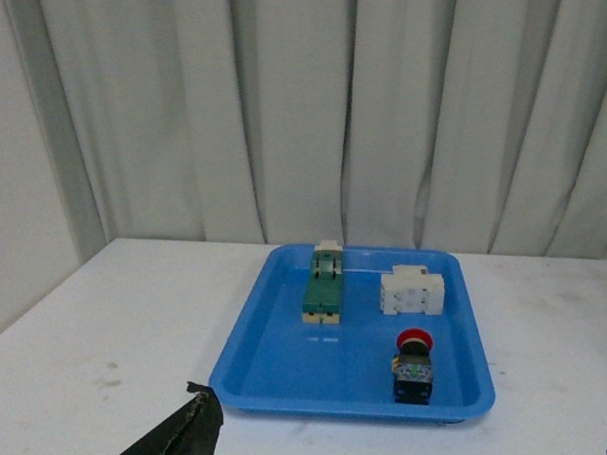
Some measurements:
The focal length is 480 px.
Query: Where does the blue tray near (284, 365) sit, left or right, with respect to the gripper? Return JSON.
Result: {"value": "left"}
